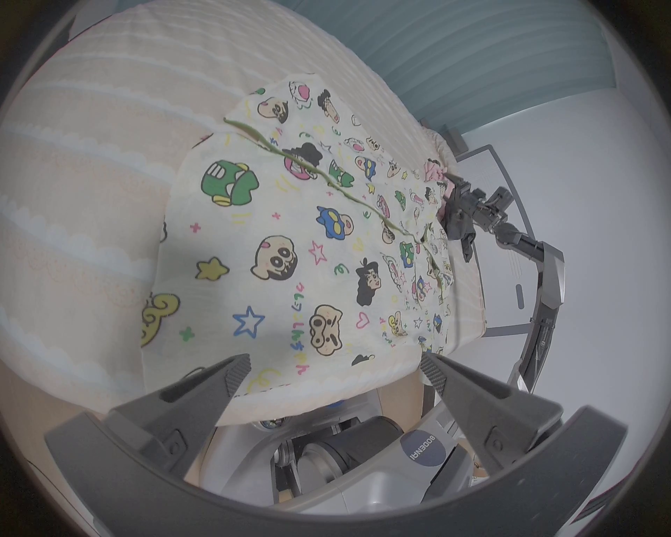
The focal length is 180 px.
What's the depth of the surface at (170,263) in this frame in centimeters? Format: JSON
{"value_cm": 9.8}
Tell me how far into the scene the surface at (217,133) sits, measured from the camera. [centimeters] Format: JSON
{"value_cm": 13.0}
Which object, the surface at (374,295) or the surface at (232,270), has more distance to the camera? Format: JSON
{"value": "surface at (374,295)"}
